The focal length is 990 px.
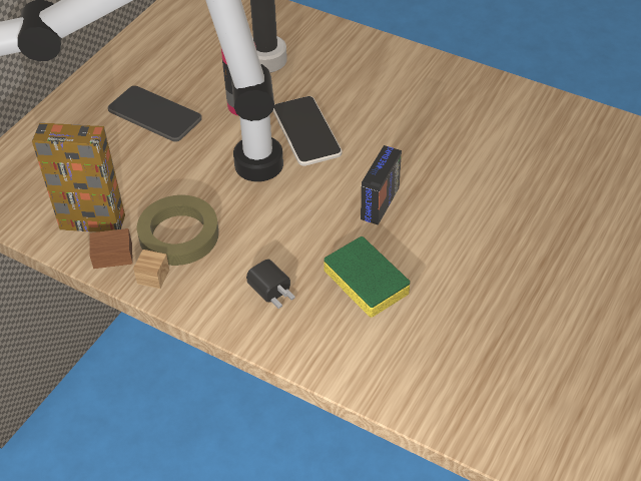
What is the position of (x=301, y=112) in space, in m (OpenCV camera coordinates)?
(-0.030, -0.205, 1.589)

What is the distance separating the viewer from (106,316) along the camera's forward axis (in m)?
2.286

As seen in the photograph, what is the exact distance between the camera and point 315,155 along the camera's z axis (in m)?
1.523

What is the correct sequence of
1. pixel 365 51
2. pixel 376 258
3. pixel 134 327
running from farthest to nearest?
1. pixel 134 327
2. pixel 365 51
3. pixel 376 258

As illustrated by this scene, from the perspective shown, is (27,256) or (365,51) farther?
(365,51)

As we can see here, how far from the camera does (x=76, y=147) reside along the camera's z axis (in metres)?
1.309

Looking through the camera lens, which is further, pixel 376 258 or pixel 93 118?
pixel 93 118

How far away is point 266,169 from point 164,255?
21.8 cm

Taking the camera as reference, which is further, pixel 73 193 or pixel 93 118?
pixel 93 118

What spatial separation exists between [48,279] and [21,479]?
16.63 inches

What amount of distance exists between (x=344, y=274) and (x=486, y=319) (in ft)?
0.654

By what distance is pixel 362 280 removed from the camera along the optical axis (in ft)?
4.376

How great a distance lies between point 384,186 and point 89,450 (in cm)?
104.5

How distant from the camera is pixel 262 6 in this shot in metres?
1.581

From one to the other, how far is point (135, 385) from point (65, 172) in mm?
952

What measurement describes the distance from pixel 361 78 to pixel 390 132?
0.460ft

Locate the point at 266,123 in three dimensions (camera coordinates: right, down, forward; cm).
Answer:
(-7.8, -16.9, 143.9)

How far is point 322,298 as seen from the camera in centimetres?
135.0

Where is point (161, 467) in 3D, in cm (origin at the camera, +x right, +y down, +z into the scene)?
(-33.1, 47.3, 206.8)

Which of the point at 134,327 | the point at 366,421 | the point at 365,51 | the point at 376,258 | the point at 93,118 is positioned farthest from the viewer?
the point at 134,327

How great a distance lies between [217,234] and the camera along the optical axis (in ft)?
4.662

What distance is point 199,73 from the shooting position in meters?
1.671

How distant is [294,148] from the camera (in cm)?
153.4
